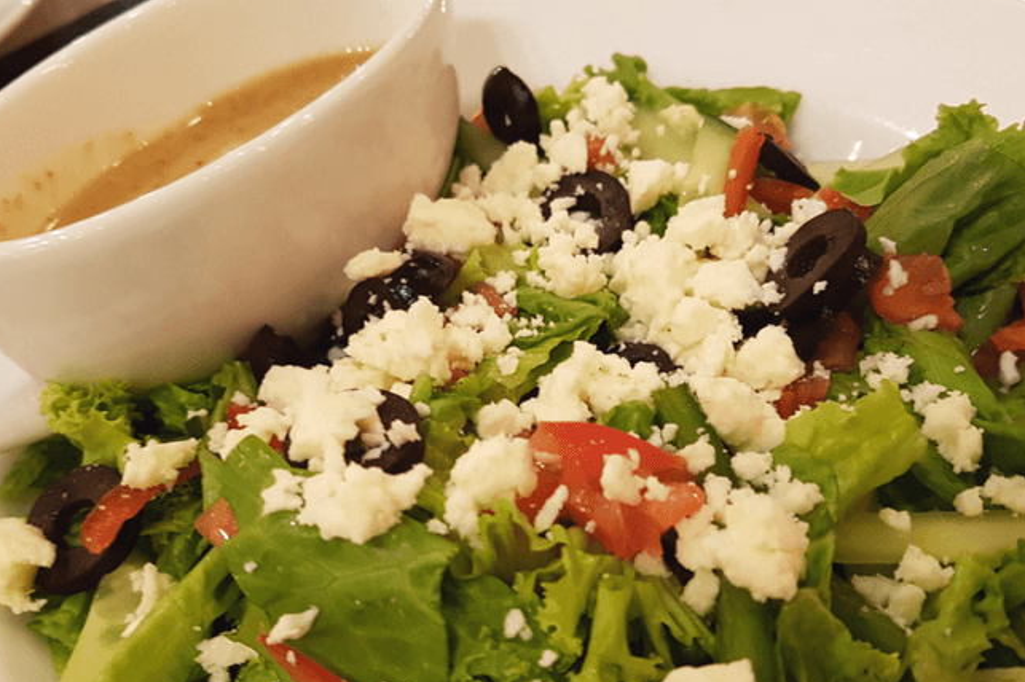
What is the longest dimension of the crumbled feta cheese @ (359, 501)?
close to 17mm
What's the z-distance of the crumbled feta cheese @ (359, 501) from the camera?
The depth is 161mm.
